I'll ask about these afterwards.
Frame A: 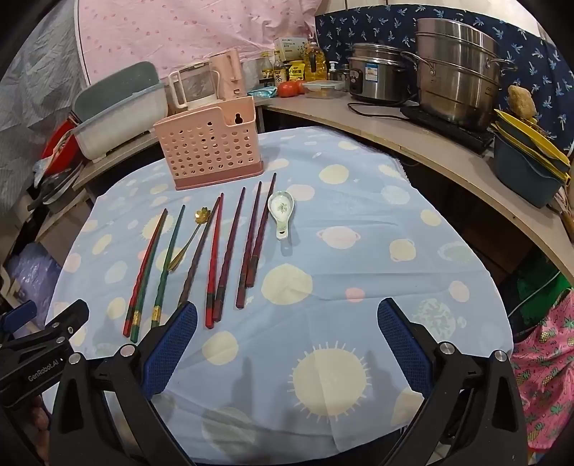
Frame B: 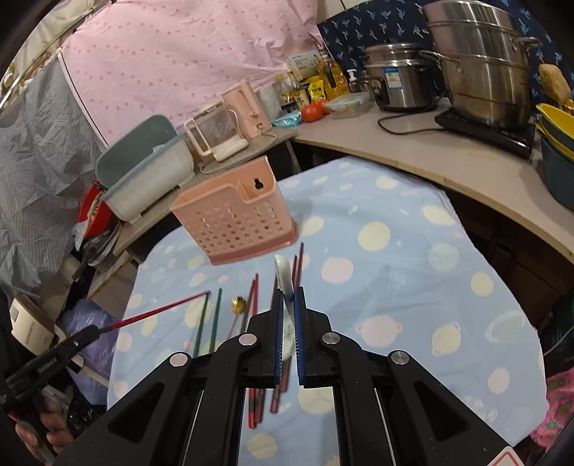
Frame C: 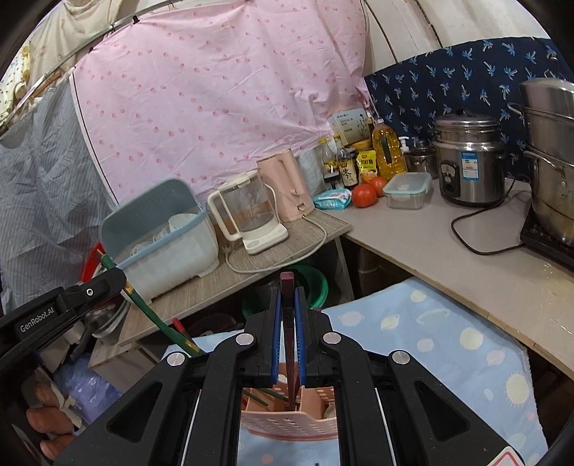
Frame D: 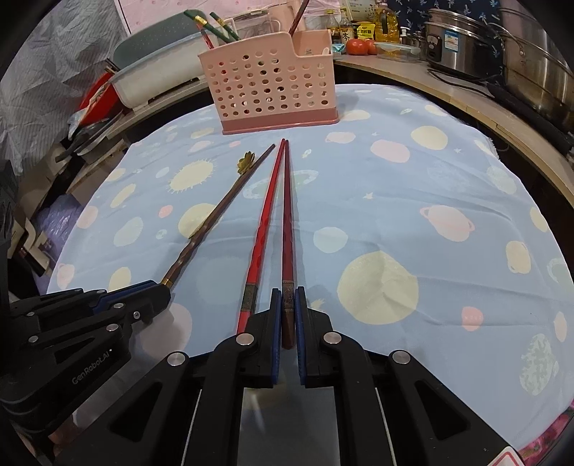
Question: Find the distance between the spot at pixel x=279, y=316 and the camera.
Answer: roughly 3.8 inches

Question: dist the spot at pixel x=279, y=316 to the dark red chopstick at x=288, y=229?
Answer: roughly 3.3 inches

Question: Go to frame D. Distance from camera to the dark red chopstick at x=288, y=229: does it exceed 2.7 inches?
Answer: yep

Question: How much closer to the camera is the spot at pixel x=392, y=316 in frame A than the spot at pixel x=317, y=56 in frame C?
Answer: 25.5 inches

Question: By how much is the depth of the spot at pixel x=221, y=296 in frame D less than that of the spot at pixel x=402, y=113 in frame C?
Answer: 26.9 inches

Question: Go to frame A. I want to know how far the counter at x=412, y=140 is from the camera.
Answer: roughly 16.8 inches

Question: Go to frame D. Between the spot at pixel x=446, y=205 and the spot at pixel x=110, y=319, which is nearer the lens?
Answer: the spot at pixel x=110, y=319

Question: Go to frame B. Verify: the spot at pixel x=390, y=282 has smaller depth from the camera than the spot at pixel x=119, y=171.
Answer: yep

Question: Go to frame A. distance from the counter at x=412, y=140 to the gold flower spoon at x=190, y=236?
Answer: roughly 20.0 inches

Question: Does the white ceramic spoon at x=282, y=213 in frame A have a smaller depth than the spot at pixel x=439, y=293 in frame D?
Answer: nope

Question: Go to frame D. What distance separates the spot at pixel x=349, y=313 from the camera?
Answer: roughly 4.9 inches

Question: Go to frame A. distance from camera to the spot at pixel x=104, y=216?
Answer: roughly 15.0 inches

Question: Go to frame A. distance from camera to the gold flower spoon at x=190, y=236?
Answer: roughly 11.7 inches

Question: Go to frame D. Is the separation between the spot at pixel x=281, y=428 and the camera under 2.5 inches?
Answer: nope

